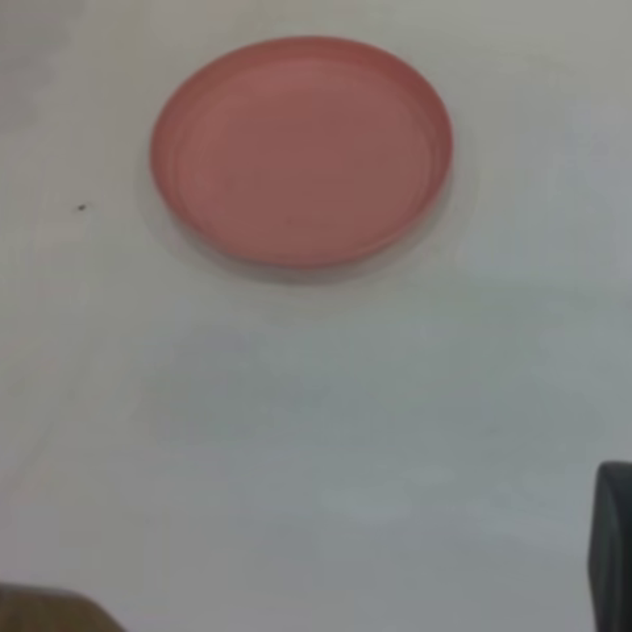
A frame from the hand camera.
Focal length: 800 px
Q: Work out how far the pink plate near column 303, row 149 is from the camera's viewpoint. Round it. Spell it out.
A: fifty-six centimetres
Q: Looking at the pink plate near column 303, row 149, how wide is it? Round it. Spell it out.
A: twenty centimetres
